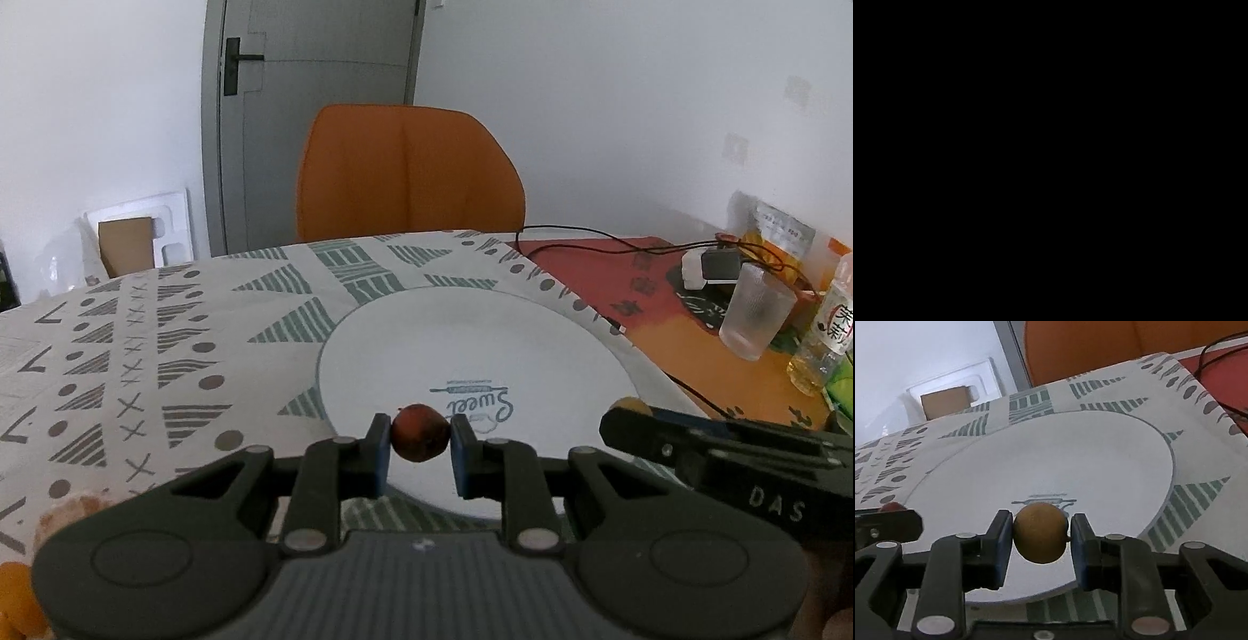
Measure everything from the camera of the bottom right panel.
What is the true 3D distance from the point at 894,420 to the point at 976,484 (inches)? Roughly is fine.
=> ~59 inches
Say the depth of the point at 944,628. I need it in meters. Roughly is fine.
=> It's roughly 0.06 meters from the lens.
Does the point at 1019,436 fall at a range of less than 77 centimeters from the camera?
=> Yes.
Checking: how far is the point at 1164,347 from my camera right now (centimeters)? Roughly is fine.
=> The point at 1164,347 sits about 71 centimeters away.
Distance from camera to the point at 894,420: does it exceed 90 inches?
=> No.
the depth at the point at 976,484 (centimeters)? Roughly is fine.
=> Somewhere near 31 centimeters.
